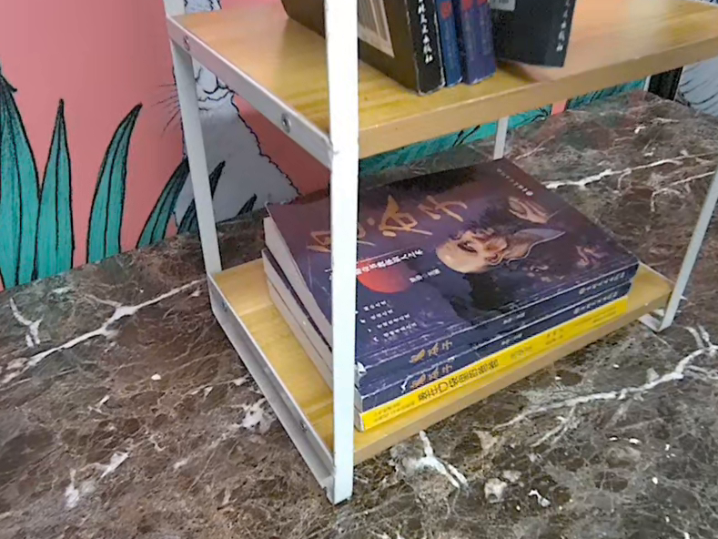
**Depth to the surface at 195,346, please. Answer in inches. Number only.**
18.2

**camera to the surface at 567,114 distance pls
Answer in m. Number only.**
0.816

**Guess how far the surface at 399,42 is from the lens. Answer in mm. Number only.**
261

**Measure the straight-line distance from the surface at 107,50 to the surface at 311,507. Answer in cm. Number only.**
37.6

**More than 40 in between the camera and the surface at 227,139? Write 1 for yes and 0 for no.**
0

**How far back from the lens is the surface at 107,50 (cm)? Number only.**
50.8

